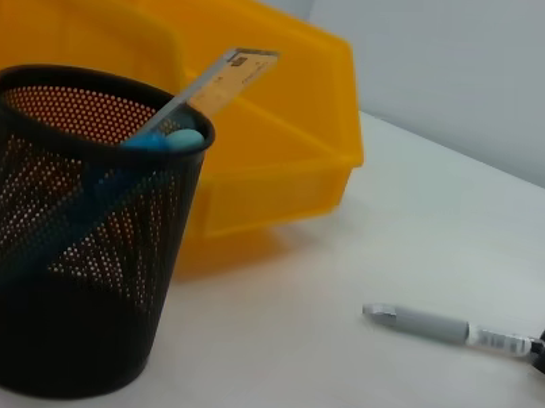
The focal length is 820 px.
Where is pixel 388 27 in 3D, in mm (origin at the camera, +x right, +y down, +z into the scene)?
(116, -177, 822)

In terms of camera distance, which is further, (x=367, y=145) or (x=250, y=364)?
(x=367, y=145)

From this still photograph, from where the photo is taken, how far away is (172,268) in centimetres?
32.6

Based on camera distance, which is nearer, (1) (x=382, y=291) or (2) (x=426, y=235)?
(1) (x=382, y=291)

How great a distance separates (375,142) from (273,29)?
27.7 cm

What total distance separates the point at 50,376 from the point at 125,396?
0.032 meters

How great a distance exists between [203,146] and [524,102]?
559 millimetres

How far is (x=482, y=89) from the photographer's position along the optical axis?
2.612 feet

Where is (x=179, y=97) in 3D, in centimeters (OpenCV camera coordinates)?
(-3.1, -3.6, 27.7)

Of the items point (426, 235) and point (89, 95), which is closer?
point (89, 95)

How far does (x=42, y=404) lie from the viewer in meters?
0.305

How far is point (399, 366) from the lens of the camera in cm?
40.2

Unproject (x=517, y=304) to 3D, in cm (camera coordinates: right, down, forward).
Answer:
(15.1, 6.2, 51.0)

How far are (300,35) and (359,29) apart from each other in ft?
1.184

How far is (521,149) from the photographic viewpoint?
79.3cm

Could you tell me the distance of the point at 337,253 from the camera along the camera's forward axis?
505mm

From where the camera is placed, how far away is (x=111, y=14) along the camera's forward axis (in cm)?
40.3

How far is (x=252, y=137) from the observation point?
516 millimetres

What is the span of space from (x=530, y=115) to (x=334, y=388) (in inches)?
19.51

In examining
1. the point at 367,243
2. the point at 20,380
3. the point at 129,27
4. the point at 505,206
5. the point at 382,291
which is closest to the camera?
the point at 20,380

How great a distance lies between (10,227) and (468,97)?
59.8 centimetres

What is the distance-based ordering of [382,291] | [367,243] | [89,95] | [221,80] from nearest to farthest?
[221,80] < [89,95] < [382,291] < [367,243]

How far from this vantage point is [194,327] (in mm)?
382
